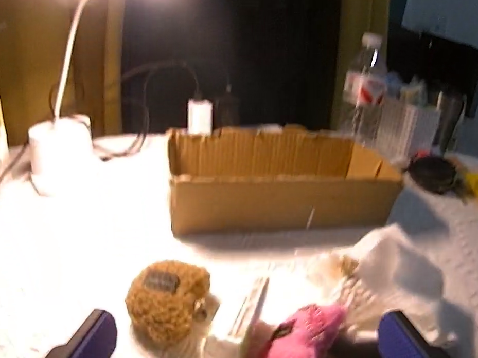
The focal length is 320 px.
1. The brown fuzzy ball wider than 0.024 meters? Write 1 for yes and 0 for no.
1
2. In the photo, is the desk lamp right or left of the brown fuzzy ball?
Left
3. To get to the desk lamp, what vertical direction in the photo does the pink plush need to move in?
Up
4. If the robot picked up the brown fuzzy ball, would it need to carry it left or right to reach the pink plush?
Right
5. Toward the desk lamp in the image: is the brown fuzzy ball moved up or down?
Up
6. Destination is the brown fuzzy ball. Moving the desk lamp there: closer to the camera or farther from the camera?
Closer
